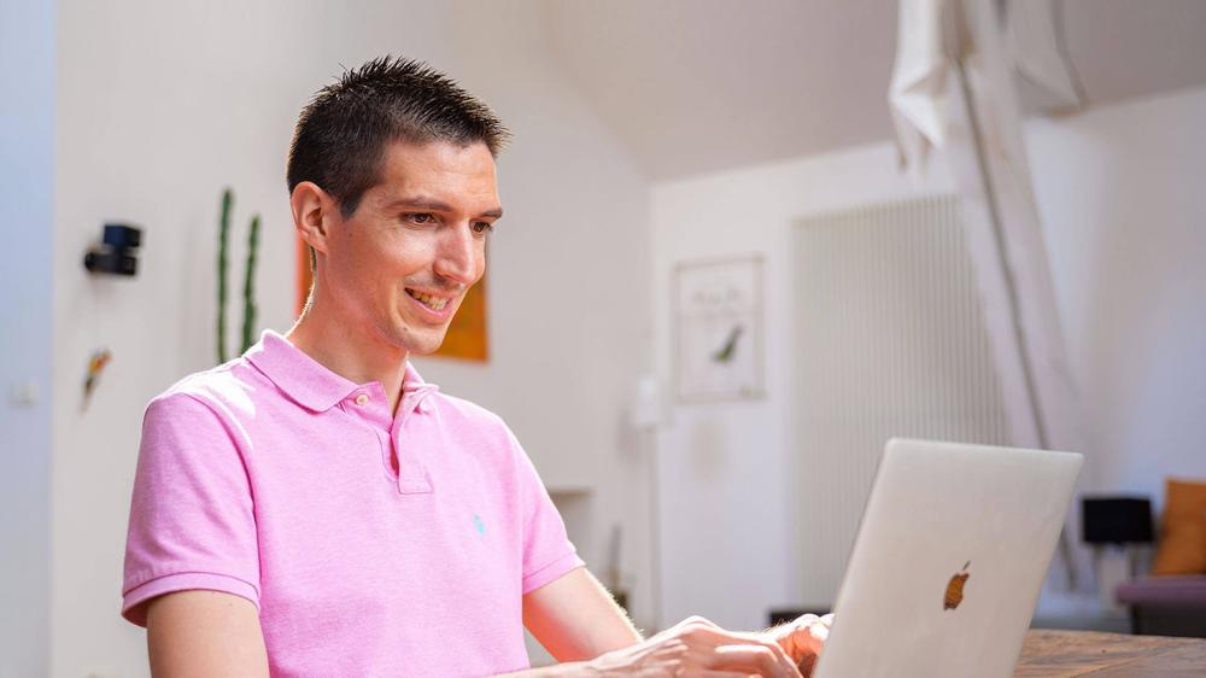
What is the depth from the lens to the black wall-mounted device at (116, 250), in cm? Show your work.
Edges: (82, 260), (139, 260)
Real size parallel to the image plane ≈ 20.9 cm
Size in the image = 139 − 82 = 57 px
Focal length ≈ 1330 px
Depth = focal length × real size / size in the image = 1330 × 20.9 / 57 = 487.7 cm
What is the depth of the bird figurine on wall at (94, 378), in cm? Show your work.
Edges: (109, 349), (80, 409)
Real size parallel to the image plane ≈ 24.3 cm
Size in the image = √((109 − 80)² + (409 − 349)²) = 67 px
Depth = focal length × real size / size in the image = 1330 × 24.3 / 67 = 482.4 cm
